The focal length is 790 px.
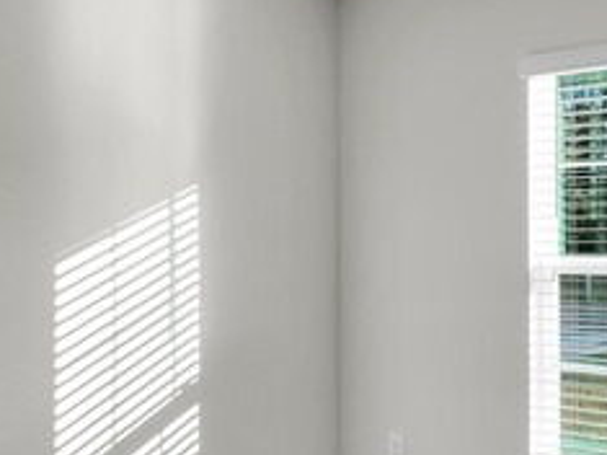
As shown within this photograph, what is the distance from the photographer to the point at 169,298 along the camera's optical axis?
9.09ft

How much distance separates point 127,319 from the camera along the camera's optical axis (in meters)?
2.64

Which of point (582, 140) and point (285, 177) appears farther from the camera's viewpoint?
point (285, 177)

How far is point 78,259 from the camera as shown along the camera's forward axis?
2535 mm

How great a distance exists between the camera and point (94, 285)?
2.57 meters

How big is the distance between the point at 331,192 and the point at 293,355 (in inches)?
27.6

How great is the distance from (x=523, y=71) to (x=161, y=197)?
133cm

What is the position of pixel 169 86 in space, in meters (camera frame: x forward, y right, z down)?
(2.81, -0.43, -0.48)

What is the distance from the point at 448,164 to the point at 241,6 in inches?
38.3

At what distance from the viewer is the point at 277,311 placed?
3.16m

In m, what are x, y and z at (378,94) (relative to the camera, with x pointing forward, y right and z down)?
(3.25, 0.32, -0.55)

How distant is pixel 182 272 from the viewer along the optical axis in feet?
9.26

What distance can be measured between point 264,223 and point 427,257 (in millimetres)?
643

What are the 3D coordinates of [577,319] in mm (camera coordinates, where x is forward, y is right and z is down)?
(2710, 990, 332)

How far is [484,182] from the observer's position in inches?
114

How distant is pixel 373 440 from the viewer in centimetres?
327

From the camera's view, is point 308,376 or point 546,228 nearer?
point 546,228

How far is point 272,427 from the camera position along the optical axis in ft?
10.2

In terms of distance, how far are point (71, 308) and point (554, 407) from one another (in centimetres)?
166

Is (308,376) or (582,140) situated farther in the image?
(308,376)

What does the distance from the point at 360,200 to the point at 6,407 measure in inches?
60.5
